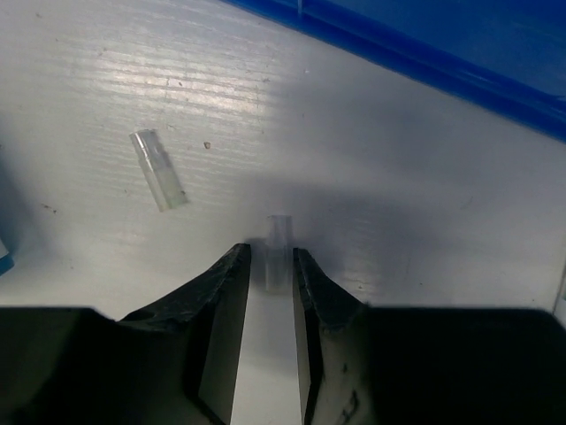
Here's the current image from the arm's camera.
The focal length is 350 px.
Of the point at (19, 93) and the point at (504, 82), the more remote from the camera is the point at (19, 93).
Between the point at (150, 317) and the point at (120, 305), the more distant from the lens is the point at (120, 305).
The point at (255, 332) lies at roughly 0.164 meters from the camera.
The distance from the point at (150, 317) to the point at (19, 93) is 0.125 meters.
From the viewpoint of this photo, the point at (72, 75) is 0.136 meters away.
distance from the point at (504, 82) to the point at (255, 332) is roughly 0.139 meters
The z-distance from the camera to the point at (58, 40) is 0.132 meters.
